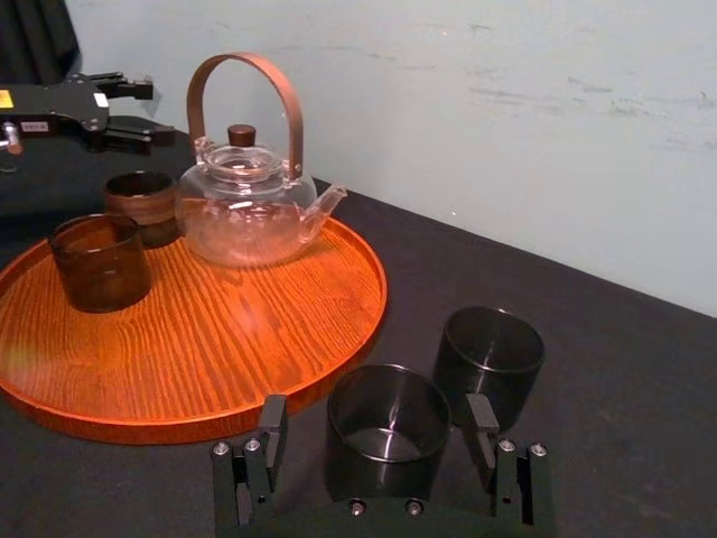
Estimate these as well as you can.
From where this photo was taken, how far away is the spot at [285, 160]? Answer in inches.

The camera is 16.2 inches from the spot at [285, 160].

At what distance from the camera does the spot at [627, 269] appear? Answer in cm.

It's about 46.0 centimetres away.

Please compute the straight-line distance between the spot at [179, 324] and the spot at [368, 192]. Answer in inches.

That's roughly 13.6 inches.

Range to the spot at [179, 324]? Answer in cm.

It's 35.3 centimetres away.

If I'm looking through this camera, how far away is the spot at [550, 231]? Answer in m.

Around 0.491 metres.

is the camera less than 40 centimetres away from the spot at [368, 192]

no

